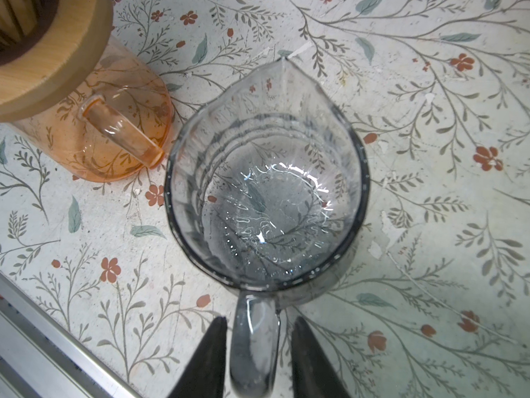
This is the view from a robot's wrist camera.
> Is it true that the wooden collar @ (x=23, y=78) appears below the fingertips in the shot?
No.
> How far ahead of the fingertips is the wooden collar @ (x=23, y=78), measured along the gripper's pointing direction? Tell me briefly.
About 60 mm along the axis.
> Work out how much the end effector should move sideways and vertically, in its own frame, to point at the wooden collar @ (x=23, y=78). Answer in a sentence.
The gripper should go 107 mm to the left and 83 mm up.
